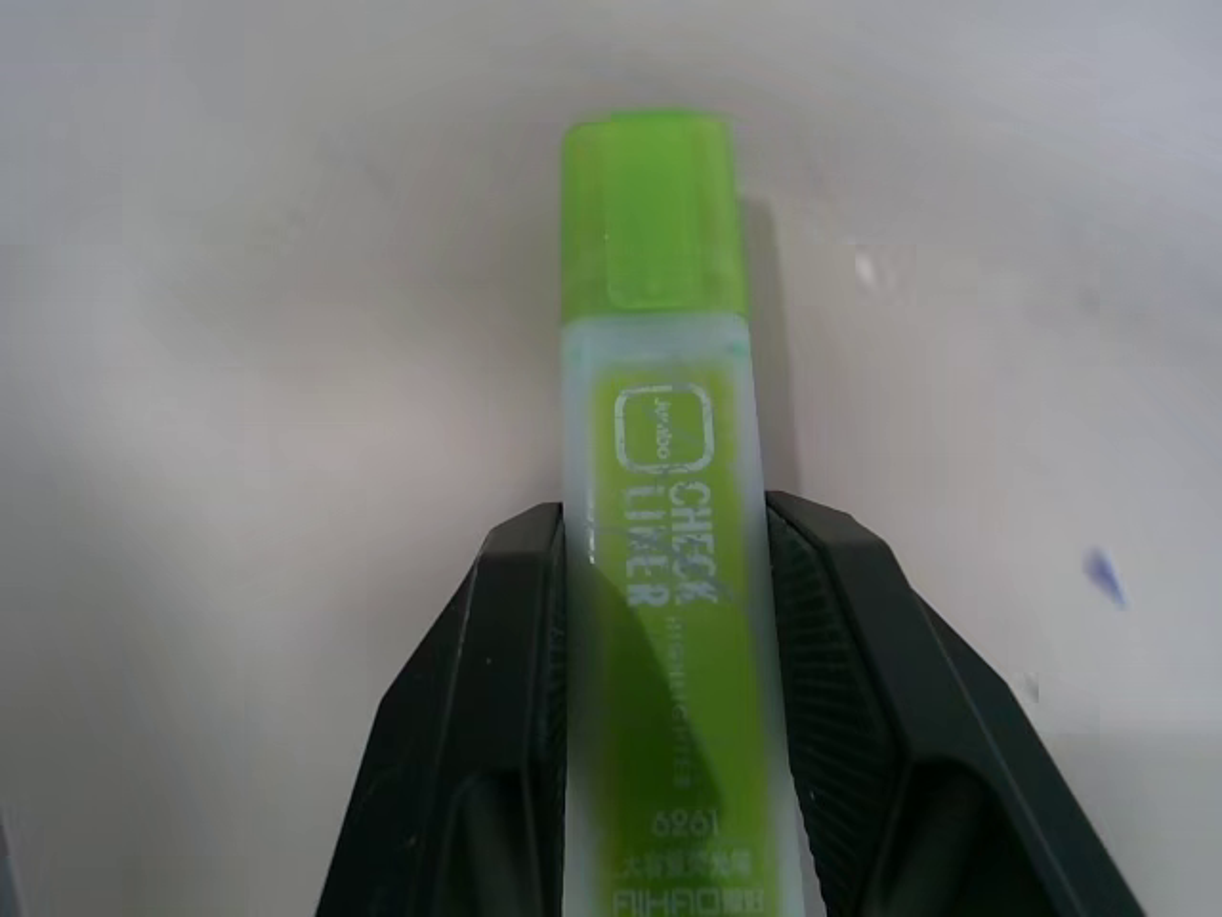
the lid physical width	22 mm
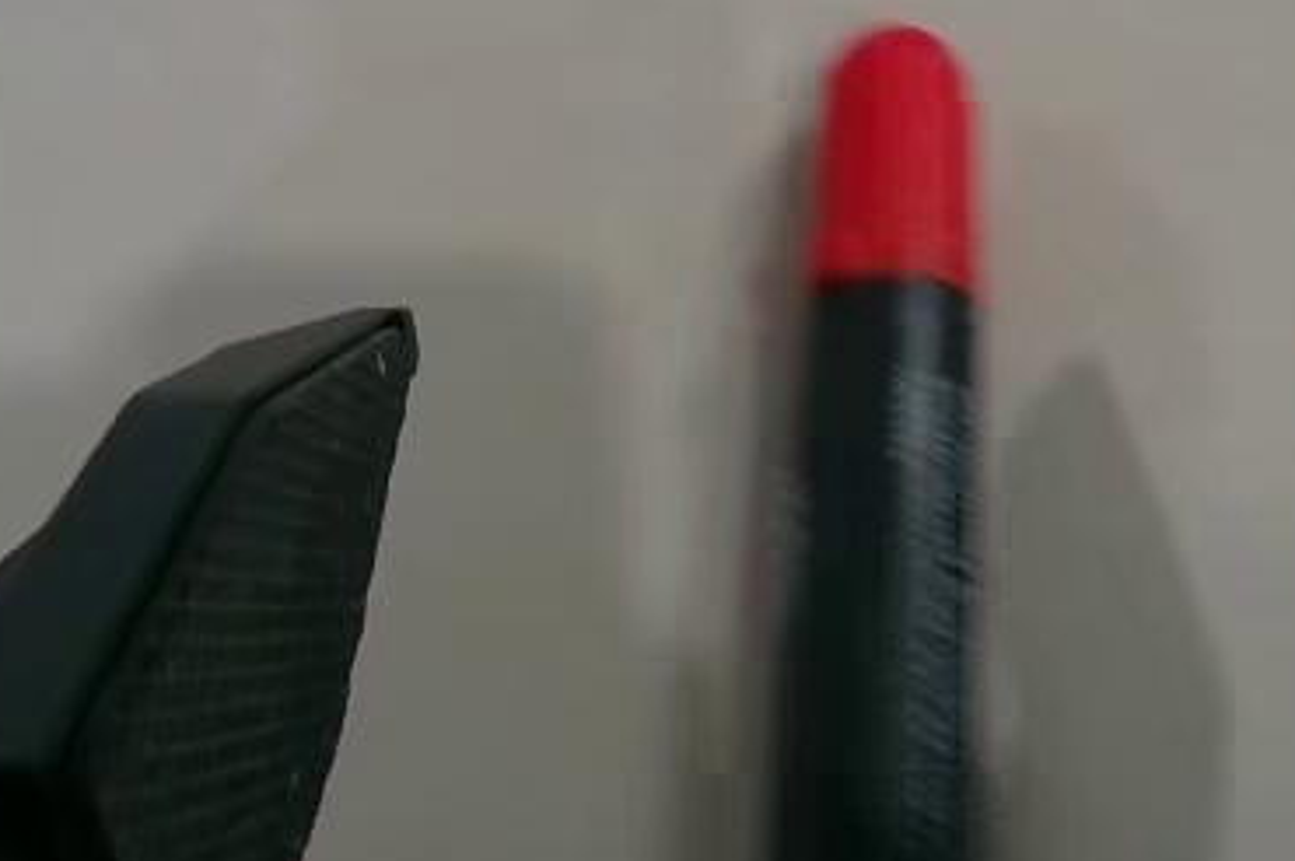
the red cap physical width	16 mm
